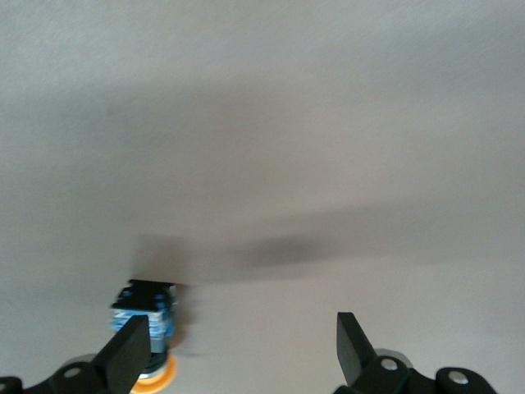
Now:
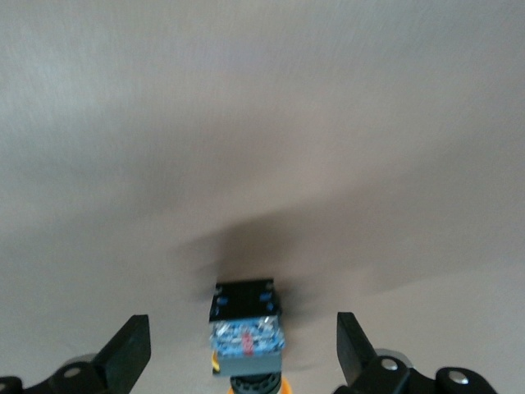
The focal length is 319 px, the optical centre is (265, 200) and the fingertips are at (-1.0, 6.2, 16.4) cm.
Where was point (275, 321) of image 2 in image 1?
[160, 316]
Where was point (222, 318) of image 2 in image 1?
[121, 306]
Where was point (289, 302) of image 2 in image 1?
[184, 302]
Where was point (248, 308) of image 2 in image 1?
[144, 303]
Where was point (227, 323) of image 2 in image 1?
[124, 311]
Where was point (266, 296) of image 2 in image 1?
[160, 297]
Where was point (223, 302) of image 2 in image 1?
[128, 294]
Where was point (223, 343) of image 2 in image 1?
[119, 324]
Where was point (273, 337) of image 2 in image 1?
[157, 327]
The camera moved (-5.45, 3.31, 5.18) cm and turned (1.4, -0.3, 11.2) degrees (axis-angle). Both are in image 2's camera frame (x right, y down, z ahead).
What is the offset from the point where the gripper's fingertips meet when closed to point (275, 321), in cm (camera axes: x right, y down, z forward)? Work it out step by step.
Same point in image 1: (160, 316)
Lens distortion: small
Without the rotation = (160, 316) rotated by (-1.4, 0.3, -11.2) degrees = (186, 343)
Shift in x = 186 - 275 = -89 px
Pixels from centre = 186 - 265 = -79 px
Depth = (focal length · move right - pixels from centre · move ahead) / shift = (319 · (-5.45) - (-79) · 5.18) / (-89) = (-1738.55 - (-409.22)) / (-89) = -1329.33 / (-89) = 14.9 cm
Right of the camera = (x - centre x) · depth / focal length = (275 - 265) · 14.9 / 319 = 0.5 cm
Down from the camera = (y - centre y) · depth / focal length = (321 - 200) · 14.9 / 319 = 5.7 cm
From the fingertips = (right, down, depth) - fingertips = (0.5, 5.7, 14.9) - (-1.0, 6.2, 16.4) = (1.5, -0.5, -1.5) cm
If I closed now, would that point be between the fingertips? yes
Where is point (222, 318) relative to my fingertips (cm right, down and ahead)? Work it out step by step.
Same point in image 1: (121, 306)
Lens distortion: small
Without the rotation = (121, 306) rotated by (-1.4, 0.3, -11.2) degrees = (146, 341)
Shift in x = 146 - 222 = -76 px
Pixels from centre = 146 - 265 = -119 px
Depth = (focal length · move right - pixels from centre · move ahead) / shift = (319 · (-5.45) - (-119) · 5.18) / (-76) = (-1738.55 - (-616.42)) / (-76) = -1122.13 / (-76) = 14.8 cm
Right of the camera = (x - centre x) · depth / focal length = (222 - 265) · 14.8 / 319 = -2.0 cm
Down from the camera = (y - centre y) · depth / focal length = (318 - 200) · 14.8 / 319 = 5.5 cm
From the fingertips = (right, down, depth) - fingertips = (-2.0, 5.5, 14.8) - (-1.0, 6.2, 16.4) = (-1.0, -0.7, -1.6) cm
If I closed now, would that point be between the fingertips? yes
